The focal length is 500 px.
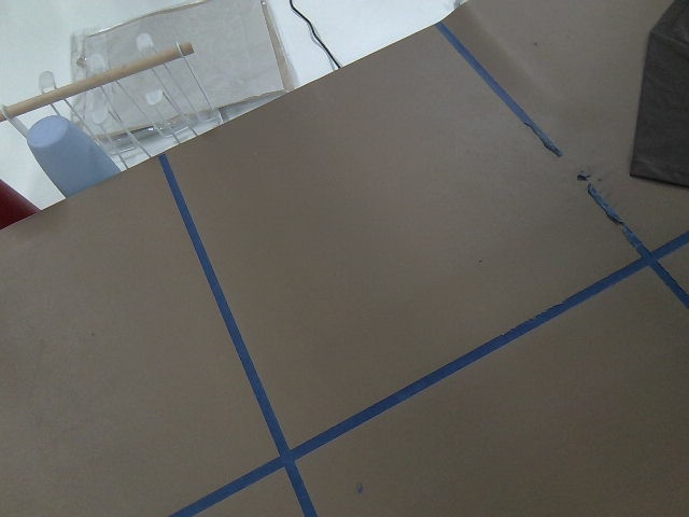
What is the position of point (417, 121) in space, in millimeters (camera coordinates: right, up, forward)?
(87, 169, 604)

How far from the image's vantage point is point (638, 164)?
1.780ft

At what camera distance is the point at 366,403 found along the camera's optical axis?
0.474 metres

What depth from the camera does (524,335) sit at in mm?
482

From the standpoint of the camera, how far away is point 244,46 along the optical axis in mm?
825

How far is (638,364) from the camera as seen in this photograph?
0.458 meters

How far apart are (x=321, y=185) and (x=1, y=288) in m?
0.389

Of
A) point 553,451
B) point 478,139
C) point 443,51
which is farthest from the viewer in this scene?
point 443,51

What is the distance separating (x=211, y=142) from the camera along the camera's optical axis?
629mm

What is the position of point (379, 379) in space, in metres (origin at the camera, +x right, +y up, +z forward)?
(0.033, -0.114, 0.482)

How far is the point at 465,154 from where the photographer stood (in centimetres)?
57.6

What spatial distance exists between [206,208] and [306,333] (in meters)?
0.200

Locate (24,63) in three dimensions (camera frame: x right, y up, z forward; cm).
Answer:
(-56.4, 34.9, 87.5)

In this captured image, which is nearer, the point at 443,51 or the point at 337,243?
the point at 337,243

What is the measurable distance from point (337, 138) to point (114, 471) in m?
0.429

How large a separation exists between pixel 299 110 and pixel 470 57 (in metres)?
0.227

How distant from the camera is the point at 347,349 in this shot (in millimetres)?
498

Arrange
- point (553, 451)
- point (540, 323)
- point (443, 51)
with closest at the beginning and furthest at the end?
point (553, 451) < point (540, 323) < point (443, 51)

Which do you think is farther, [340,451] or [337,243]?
[337,243]

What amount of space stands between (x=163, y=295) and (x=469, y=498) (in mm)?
368

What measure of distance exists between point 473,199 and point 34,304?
504mm

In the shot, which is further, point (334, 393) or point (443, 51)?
point (443, 51)

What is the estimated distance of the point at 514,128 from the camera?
0.582 m
